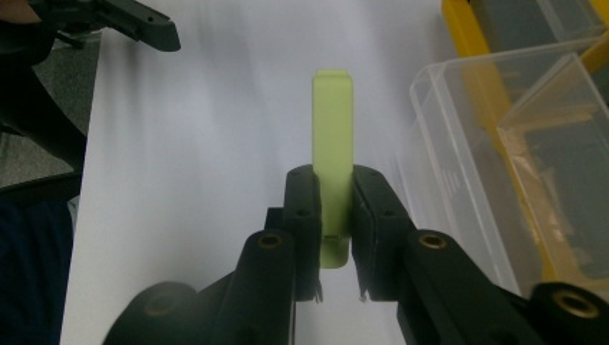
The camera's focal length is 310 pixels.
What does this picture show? A black gripper holds a pale green block above a white surface, with a clear plastic container and yellow-edged bins to the right and another dark gripper at the upper left.
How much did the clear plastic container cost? The photo doesn't show what the container cost, so I can't tell.
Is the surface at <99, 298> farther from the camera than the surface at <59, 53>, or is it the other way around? The surface at <59, 53>.
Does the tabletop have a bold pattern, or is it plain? The tabletop is plain, with no bold pattern.
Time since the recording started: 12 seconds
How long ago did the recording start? The recording started 12 seconds ago.
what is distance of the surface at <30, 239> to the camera Roughly 339 millimetres.
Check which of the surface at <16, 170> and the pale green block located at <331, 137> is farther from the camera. The surface at <16, 170>.
